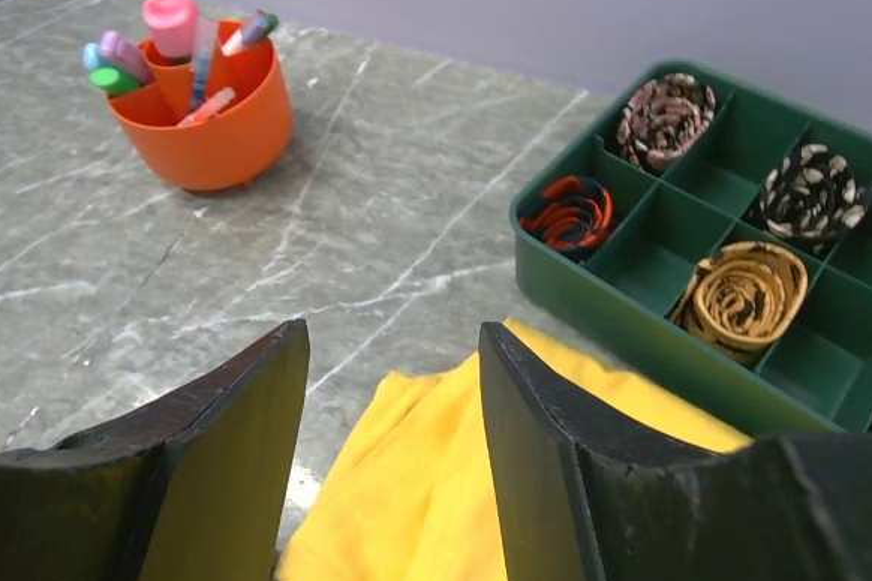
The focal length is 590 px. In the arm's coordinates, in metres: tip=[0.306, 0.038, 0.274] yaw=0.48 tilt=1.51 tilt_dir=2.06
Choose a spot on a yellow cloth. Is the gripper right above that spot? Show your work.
Yellow cloth: pixel (394, 545)
Where the gripper would land: (435, 534)
Offset right in the picture ~ -0.026 m
Offset up in the picture ~ -0.001 m
Picture right, in the arm's axes = (cos(yaw), sin(yaw)) = (cos(0.48), sin(0.48)) = (0.887, 0.462)
Picture up, in the arm's axes = (-sin(yaw), cos(yaw)) = (-0.462, 0.887)
Move = offset right * picture right + offset up * picture up = -0.026 * (0.887, 0.462) + (-0.001) * (-0.462, 0.887) = (-0.023, -0.013) m
New position = tip + move = (0.306, 0.038) + (-0.023, -0.013) = (0.283, 0.025) m
Distance to move = sqrt((-0.023)**2 + (-0.013)**2) = 0.026 m
Lined up (within 0.02 m)? 0.026 >= 0.02, so no
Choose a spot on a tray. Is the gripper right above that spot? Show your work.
Tray: pixel (814, 384)
Where the gripper would land: (435, 534)
Offset right in the picture ~ 0.261 m
Offset up in the picture ~ 0.102 m
Picture right, in the arm's axes = (cos(yaw), sin(yaw)) = (cos(0.48), sin(0.48)) = (0.887, 0.462)
Picture up, in the arm's axes = (-sin(yaw), cos(yaw)) = (-0.462, 0.887)
Move = offset right * picture right + offset up * picture up = 0.261 * (0.887, 0.462) + 0.102 * (-0.462, 0.887) = (0.184, 0.211) m
New position = tip + move = (0.306, 0.038) + (0.184, 0.211) = (0.490, 0.249) m
Distance to move = sqrt(0.184**2 + 0.211**2) = 0.280 m
Lined up (within 0.02 m)? 0.280 >= 0.02, so no
